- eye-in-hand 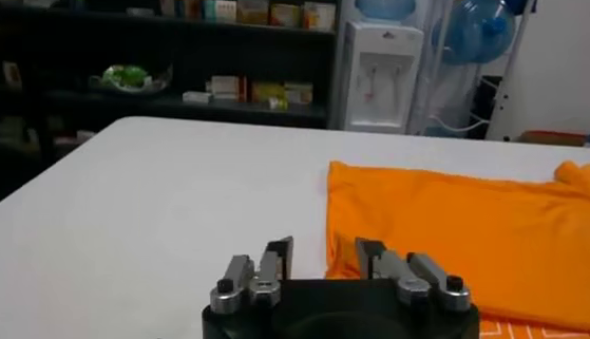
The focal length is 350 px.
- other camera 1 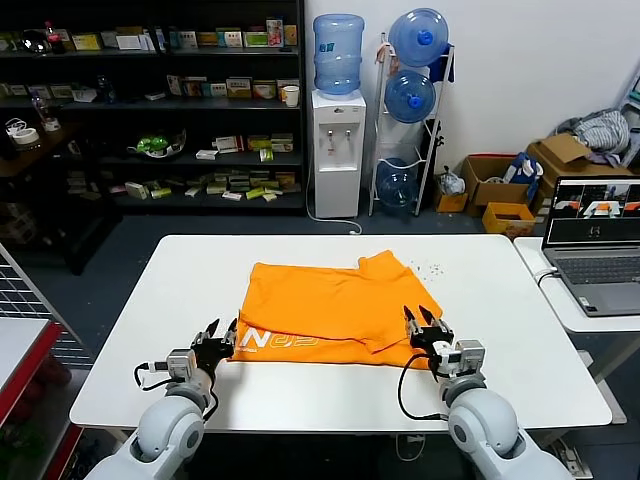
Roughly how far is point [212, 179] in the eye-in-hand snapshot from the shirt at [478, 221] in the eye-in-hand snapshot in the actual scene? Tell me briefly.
About 31 cm apart.

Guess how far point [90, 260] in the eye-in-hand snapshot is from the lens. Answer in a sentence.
That's 30 cm.

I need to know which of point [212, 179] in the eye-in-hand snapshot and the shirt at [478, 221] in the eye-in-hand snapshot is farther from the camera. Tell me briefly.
Point [212, 179] in the eye-in-hand snapshot, by depth.

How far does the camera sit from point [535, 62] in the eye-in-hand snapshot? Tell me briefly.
Estimated at 181 cm.

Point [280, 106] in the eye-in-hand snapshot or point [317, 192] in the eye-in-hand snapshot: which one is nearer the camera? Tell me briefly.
Point [317, 192] in the eye-in-hand snapshot, it seems.

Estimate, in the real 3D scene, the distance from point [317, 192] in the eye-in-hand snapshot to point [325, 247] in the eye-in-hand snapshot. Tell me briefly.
Close to 10 cm.

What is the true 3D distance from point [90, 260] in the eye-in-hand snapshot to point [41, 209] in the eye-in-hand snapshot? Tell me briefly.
Roughly 11 cm.

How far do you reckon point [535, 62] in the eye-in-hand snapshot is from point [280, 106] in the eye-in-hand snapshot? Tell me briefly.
Close to 140 cm.

